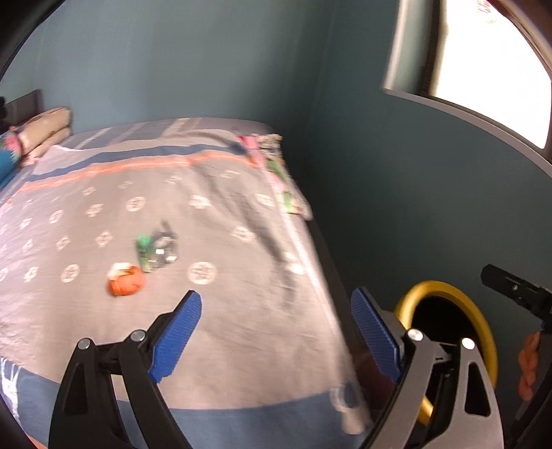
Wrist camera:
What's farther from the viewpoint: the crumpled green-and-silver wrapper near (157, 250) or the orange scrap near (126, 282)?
Comparing how far the crumpled green-and-silver wrapper near (157, 250) and the orange scrap near (126, 282) are from the camera, the farther is the crumpled green-and-silver wrapper.
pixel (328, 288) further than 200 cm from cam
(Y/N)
N
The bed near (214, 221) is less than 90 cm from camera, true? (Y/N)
Y
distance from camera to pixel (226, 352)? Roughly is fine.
Along the camera's viewing axis, pixel (226, 352) is 24 cm out.
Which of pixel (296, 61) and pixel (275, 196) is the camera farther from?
Between pixel (296, 61) and pixel (275, 196), the one lying at greater depth is pixel (296, 61).
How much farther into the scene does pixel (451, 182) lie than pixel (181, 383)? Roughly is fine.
Depth-wise, pixel (451, 182) exceeds pixel (181, 383) by 21 cm.
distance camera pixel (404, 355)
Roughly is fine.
The depth at pixel (404, 355) is 6 cm.
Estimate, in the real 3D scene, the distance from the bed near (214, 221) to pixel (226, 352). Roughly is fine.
The distance of the bed near (214, 221) from pixel (226, 352) is about 26 cm.
